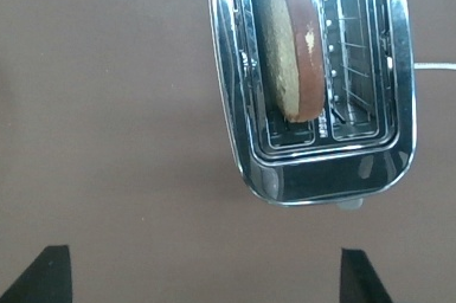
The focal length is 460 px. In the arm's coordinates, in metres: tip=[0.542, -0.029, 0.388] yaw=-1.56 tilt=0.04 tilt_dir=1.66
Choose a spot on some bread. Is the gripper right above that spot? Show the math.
Bread: pixel (287, 8)
Going straight down, the gripper lands at: (234, 135)
Error right in the image: about 0.040 m
Error up in the image: about 0.099 m
Image right, in the arm's axes = (cos(yaw), sin(yaw)) = (cos(-1.56), sin(-1.56)) = (0.011, -1.000)
Image up, in the arm's axes = (-sin(yaw), cos(yaw)) = (1.000, 0.011)
Move = error right * image right + error up * image up = 0.040 * (0.011, -1.000) + 0.099 * (1.000, 0.011) = (0.099, -0.039) m
New position = tip + move = (0.542, -0.029) + (0.099, -0.039) = (0.641, -0.068) m
Distance to move = sqrt(0.099^2 + (-0.039)^2) = 0.106 m
Lined up (within 0.02 m)? 0.106 >= 0.02, so no
